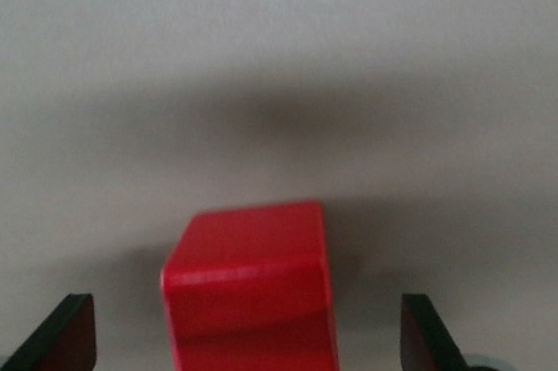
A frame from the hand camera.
Straight-line distance, gripper fingertips to the red block located at column 251, row 319?
13 millimetres.
